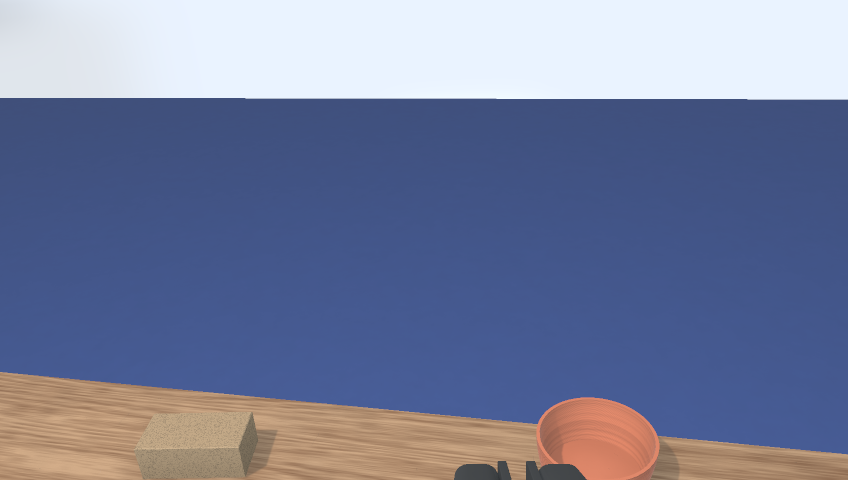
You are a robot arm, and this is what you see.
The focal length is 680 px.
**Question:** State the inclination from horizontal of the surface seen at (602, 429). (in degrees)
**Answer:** 78

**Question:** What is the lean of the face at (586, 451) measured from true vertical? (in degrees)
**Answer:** 90

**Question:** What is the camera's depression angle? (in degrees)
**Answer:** 26

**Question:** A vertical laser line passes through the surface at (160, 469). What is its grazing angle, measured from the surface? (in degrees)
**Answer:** 0

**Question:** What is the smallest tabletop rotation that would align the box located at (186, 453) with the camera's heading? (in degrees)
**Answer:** 87

